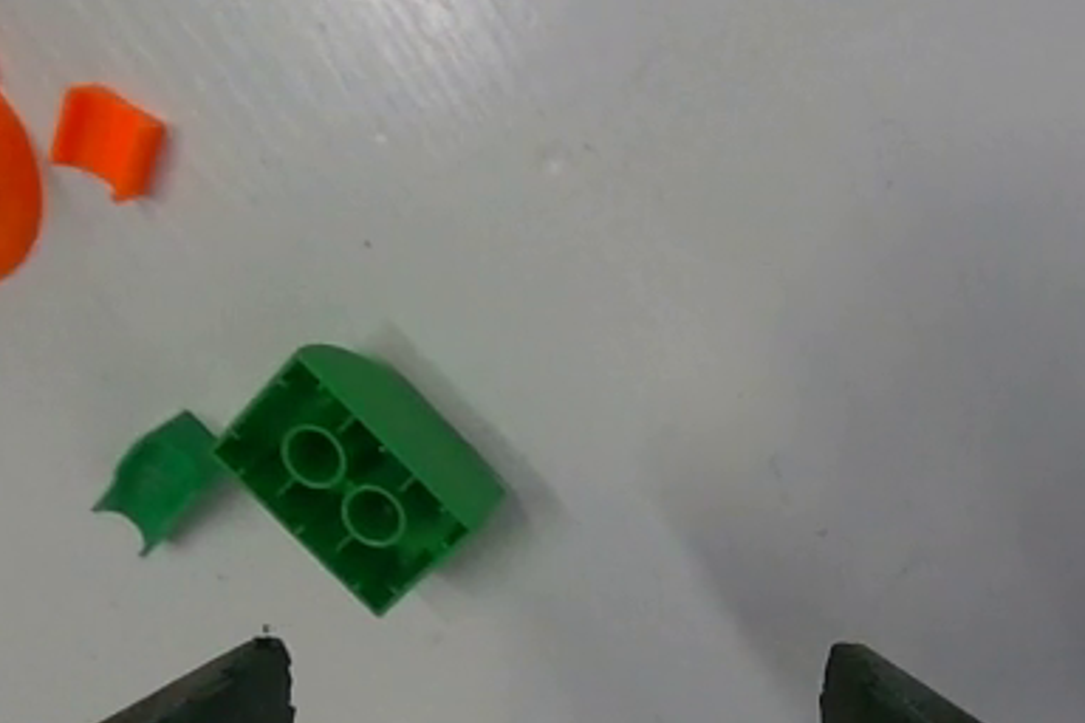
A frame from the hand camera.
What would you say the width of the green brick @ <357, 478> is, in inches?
1.8 in

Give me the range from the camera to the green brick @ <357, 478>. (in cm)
21.7 cm

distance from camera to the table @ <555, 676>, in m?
0.249 m

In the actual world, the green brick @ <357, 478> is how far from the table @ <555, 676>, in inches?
2.6 in

